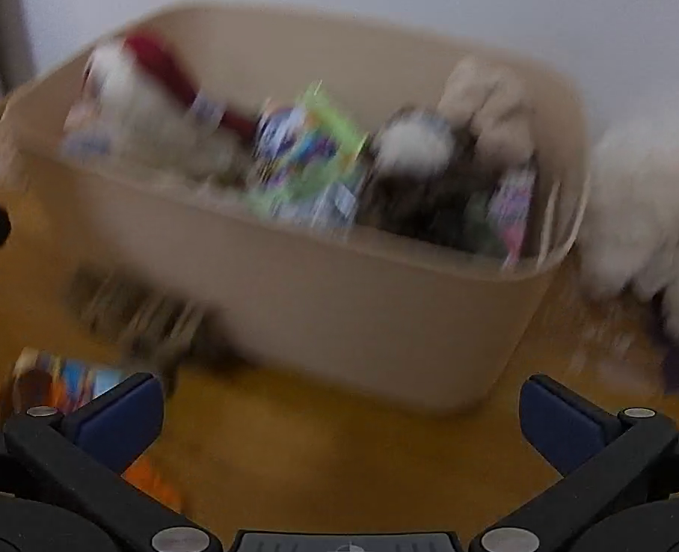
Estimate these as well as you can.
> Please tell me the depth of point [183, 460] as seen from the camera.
24.7 cm.
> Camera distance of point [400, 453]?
25.8 cm.
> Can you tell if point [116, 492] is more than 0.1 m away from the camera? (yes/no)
No.
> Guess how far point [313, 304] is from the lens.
22.3 cm.
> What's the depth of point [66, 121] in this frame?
28.9 cm.
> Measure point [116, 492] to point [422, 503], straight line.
20.3 cm.
